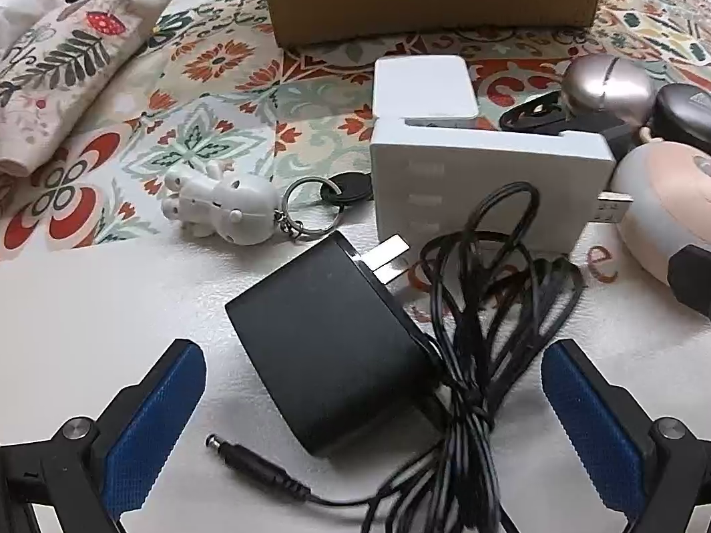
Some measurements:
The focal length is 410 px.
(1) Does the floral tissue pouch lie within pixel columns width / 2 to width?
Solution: no
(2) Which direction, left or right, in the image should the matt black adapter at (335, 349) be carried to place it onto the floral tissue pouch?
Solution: left
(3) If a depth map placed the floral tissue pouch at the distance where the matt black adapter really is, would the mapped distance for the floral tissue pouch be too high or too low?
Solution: too low
